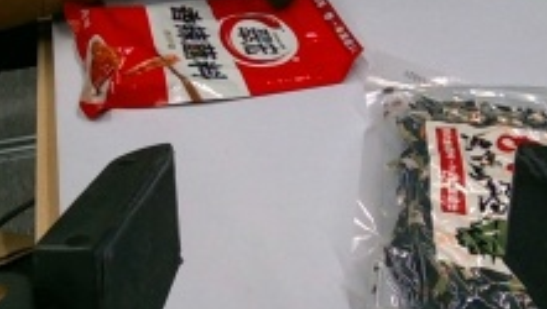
camera to point (23, 164) distance pls
No need to be exact.
~132 cm.
Say how much deeper point (543, 110) sits than point (459, 295). No need to be exact.
~11 cm.
Which is at less depth: point (471, 228) or point (419, 40)?
Point (471, 228).
Give me the range from the camera to point (214, 85). No need to be exact.
~40 cm.
How far off is point (496, 77) from whoever took this picture? No need to be exact.
~41 cm.
